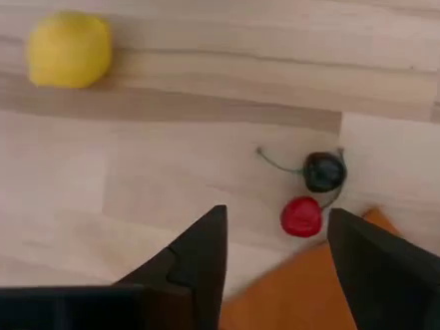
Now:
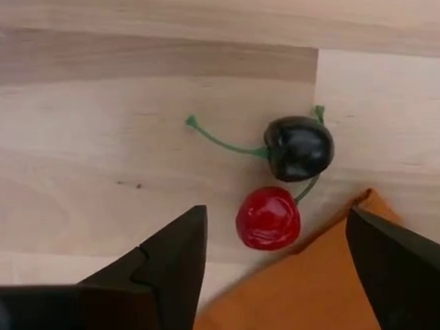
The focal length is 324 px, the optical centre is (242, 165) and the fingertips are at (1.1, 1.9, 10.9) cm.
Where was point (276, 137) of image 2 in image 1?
[309, 163]
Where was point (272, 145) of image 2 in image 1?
[306, 167]
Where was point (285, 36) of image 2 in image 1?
[321, 103]
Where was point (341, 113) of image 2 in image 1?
[358, 154]
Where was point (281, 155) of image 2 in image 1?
[312, 174]
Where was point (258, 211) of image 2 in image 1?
[295, 210]
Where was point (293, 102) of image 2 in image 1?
[325, 144]
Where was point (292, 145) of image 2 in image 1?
[320, 168]
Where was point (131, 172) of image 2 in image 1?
[218, 180]
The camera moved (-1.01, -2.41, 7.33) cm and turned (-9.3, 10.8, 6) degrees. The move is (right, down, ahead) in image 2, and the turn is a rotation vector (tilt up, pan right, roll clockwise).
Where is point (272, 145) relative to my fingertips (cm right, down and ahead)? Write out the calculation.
In image 1: (306, 167)
Lens distortion: small
Corrected for the turn = (306, 167) rotated by (9.3, -10.8, -6) degrees = (242, 111)
Parallax in y = 111 - 145 = -34 px
Pixels from centre = 111 - 165 = -54 px
Depth = (focal length * move down - pixels from centre * move ahead) / parallax = (324 * (-2.41) - (-54) * 7.33) / (-34) = (-780.84 - (-395.82)) / (-34) = -385.02 / (-34) = 11.3 cm
Right of the camera = (x - centre x) * depth / focal length = (272 - 242) * 11.3 / 324 = 1.0 cm
Down from the camera = (y - centre y) * depth / focal length = (145 - 165) * 11.3 / 324 = -0.7 cm
Offset = (right, down, depth) - fingertips = (1.0, -0.7, 11.3) - (1.1, 1.9, 10.9) = (-0.1, -2.6, 0.4) cm
Between the fingers? no
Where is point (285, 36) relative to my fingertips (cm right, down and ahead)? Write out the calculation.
In image 1: (321, 103)
Lens distortion: small
Corrected for the turn = (321, 103) rotated by (9.3, -10.8, -6) degrees = (251, 44)
Parallax in x = 251 - 285 = -34 px
Pixels from centre = 251 - 242 = 9 px
Depth = (focal length * move right - pixels from centre * move ahead) / parallax = (324 * (-1.01) - 9 * 7.33) / (-34) = (-327.24 - 65.97) / (-34) = -393.21 / (-34) = 11.6 cm
Right of the camera = (x - centre x) * depth / focal length = (285 - 242) * 11.6 / 324 = 1.5 cm
Down from the camera = (y - centre y) * depth / focal length = (36 - 165) * 11.6 / 324 = -4.6 cm
Offset = (right, down, depth) - fingertips = (1.5, -4.6, 11.6) - (1.1, 1.9, 10.9) = (0.4, -6.5, 0.7) cm
Between the fingers? no
